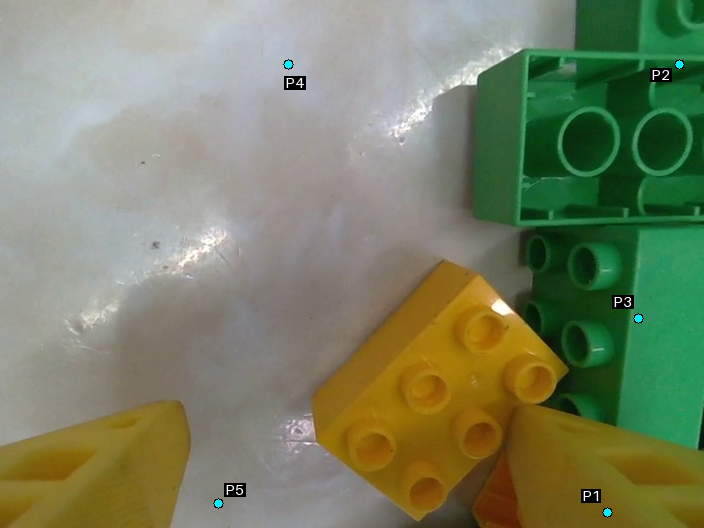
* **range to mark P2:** 81 mm
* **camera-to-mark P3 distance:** 81 mm
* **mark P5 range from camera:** 108 mm
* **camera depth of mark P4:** 91 mm
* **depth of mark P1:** 60 mm
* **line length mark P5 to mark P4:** 105 mm
